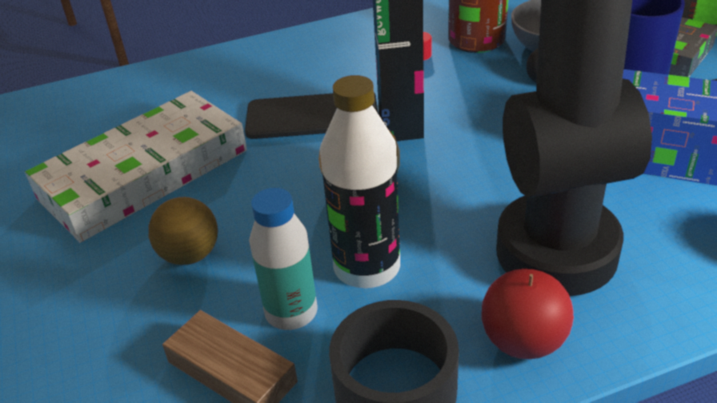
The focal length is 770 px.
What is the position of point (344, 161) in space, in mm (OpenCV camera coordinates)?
(-10, -30, 574)

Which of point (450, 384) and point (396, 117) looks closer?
point (450, 384)

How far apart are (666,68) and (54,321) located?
65.7 cm

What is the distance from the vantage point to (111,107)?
902 mm

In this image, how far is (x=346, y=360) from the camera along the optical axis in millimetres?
574

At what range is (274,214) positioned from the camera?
55.6 cm

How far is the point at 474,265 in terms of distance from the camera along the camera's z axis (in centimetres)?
66.9

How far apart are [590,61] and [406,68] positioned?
10.35 inches

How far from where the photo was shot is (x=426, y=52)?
933 mm

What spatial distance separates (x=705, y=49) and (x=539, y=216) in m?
0.419

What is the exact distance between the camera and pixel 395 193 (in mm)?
614

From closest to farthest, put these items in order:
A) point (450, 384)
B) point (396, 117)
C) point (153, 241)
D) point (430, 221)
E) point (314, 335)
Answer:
point (450, 384)
point (314, 335)
point (153, 241)
point (430, 221)
point (396, 117)

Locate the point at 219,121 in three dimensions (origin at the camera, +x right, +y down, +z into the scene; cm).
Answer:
(-14.4, -8.4, 80.0)

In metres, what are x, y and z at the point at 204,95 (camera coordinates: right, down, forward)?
(-0.182, -0.125, 0.909)

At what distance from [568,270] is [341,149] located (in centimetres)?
20.7

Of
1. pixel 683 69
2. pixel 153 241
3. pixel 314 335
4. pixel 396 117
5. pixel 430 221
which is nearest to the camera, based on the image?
pixel 314 335

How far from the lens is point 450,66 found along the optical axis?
0.924 m

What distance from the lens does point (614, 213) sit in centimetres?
70.9

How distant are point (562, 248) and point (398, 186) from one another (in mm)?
190

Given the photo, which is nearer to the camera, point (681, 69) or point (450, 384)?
point (450, 384)

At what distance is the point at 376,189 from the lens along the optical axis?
59.0 cm

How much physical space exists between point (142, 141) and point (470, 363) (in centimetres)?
40.3
